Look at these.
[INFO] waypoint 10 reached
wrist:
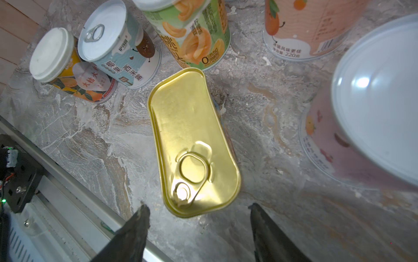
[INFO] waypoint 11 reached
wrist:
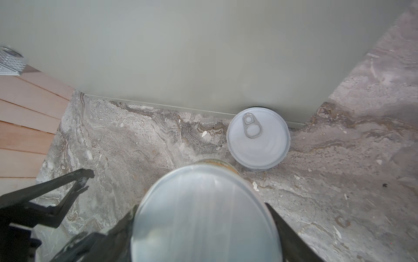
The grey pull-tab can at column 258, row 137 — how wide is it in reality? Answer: 0.075 m.
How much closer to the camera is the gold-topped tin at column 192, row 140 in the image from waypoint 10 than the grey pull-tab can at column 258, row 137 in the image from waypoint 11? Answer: 0.080 m.
